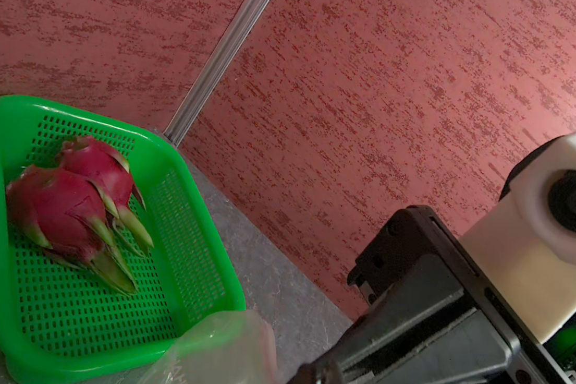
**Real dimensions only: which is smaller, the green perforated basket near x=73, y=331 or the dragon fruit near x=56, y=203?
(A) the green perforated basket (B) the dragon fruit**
B

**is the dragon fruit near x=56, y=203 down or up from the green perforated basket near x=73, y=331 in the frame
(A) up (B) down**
A

